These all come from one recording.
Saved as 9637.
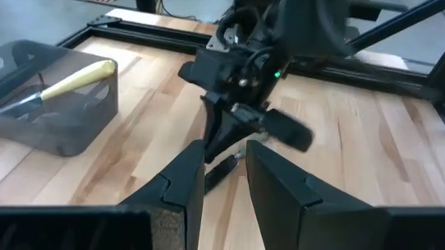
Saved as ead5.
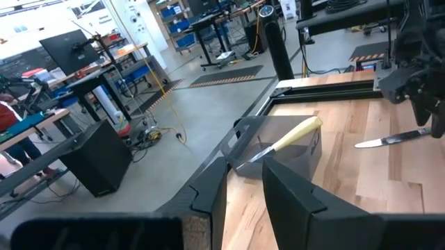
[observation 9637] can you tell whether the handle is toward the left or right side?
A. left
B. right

A.

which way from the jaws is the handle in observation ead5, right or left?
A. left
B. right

B.

